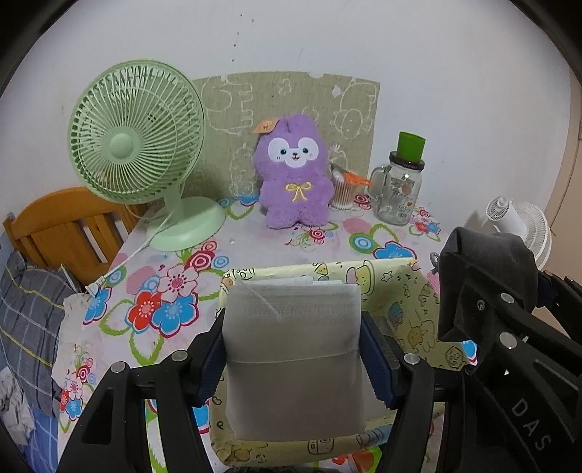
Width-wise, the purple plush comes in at 0.12 metres.
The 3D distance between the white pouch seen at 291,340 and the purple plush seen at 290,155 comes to 0.34 metres.
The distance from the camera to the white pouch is 0.09 metres.
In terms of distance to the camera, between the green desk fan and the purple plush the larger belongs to the purple plush.
